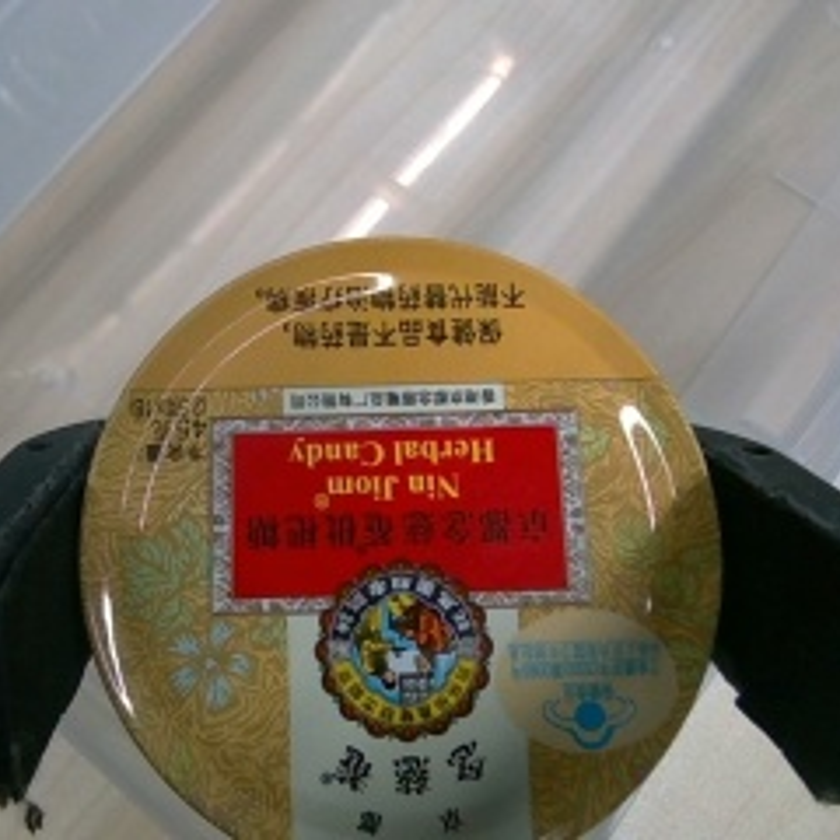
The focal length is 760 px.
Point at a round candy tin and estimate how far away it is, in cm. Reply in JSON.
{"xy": [404, 537], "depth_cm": 7.6}
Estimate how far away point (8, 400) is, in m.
0.227
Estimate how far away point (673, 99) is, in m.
0.241
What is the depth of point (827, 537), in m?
0.071
